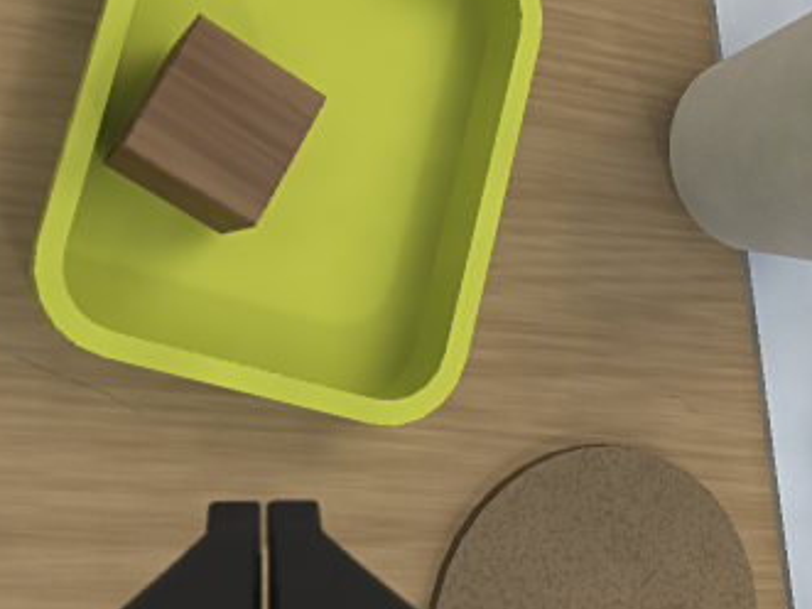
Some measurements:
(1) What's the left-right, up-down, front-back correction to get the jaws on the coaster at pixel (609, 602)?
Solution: 9.1 cm right, 8.6 cm down and 10.7 cm forward, relative to the hand.
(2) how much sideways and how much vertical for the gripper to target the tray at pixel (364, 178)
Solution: Move 2.6 cm right and 2.5 cm up.
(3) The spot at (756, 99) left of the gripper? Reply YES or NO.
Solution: NO
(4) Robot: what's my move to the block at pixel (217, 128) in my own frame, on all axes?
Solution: Estimate: 0.9 cm left, 4.3 cm up and 8.3 cm forward.
